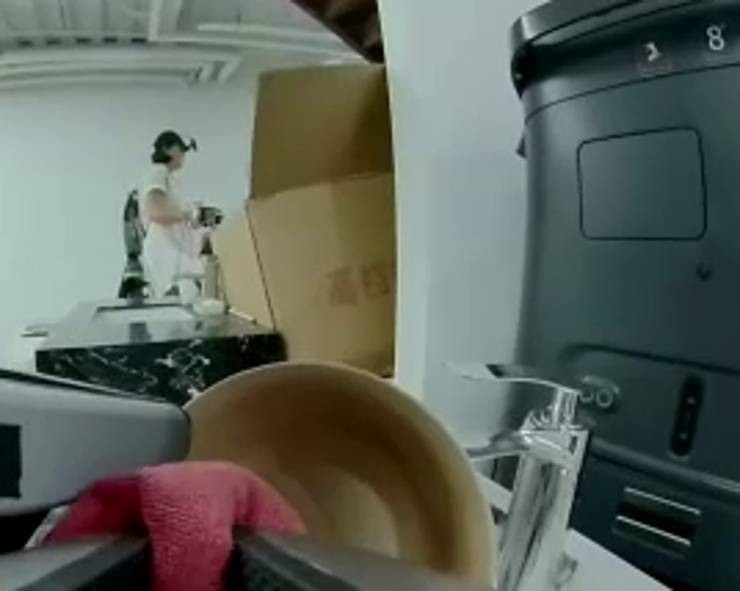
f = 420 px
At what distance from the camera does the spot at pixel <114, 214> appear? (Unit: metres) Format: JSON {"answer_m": 2.89}
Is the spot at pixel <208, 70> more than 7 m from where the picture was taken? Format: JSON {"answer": false}
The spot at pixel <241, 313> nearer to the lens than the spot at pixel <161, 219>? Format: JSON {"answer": true}
